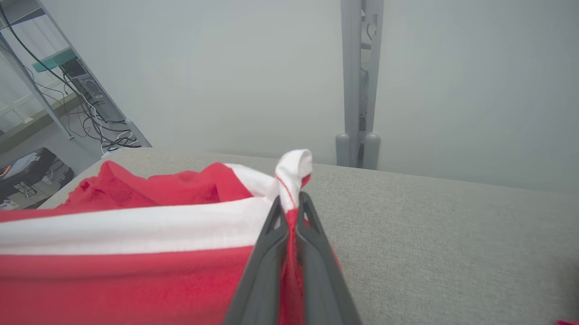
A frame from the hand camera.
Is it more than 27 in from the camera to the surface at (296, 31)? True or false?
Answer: False
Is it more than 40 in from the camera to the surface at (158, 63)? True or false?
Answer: False
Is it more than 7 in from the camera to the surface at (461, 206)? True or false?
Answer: True
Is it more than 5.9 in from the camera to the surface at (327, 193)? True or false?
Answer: True
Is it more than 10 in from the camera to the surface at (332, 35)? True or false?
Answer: True
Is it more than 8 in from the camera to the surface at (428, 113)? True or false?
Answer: True
